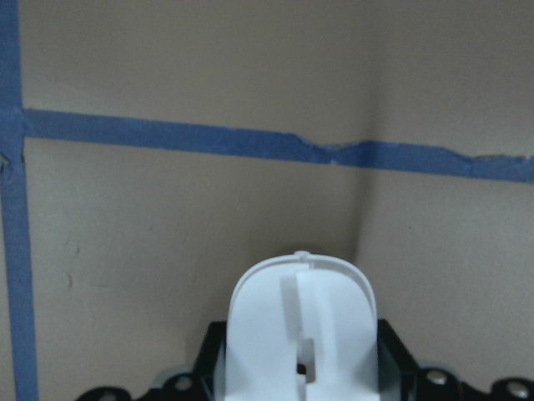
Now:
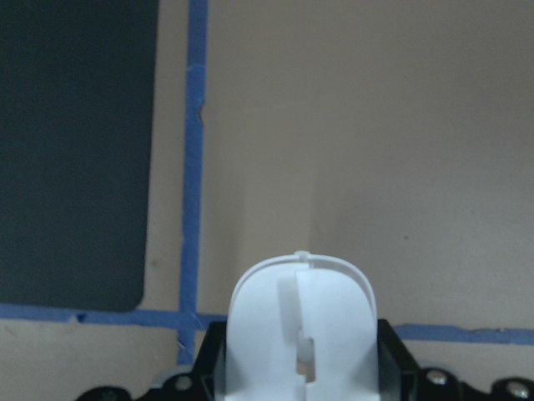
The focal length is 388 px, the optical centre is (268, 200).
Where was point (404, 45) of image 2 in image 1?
out of view
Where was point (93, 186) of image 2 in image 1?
out of view
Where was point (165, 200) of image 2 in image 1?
out of view
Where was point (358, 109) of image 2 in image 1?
out of view
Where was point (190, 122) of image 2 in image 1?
out of view
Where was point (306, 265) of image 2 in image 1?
moved
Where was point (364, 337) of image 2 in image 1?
moved
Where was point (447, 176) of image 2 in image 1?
out of view
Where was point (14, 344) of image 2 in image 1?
out of view
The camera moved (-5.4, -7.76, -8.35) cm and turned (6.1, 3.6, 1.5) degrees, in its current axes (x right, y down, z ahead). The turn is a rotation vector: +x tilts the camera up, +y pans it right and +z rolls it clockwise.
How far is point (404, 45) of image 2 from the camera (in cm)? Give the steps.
Match in image 1: out of view, so can't triangulate
Estimated depth ≈ 20.6 cm
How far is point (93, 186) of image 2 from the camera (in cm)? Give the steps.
Match in image 1: out of view, so can't triangulate
Estimated depth ≈ 20.5 cm
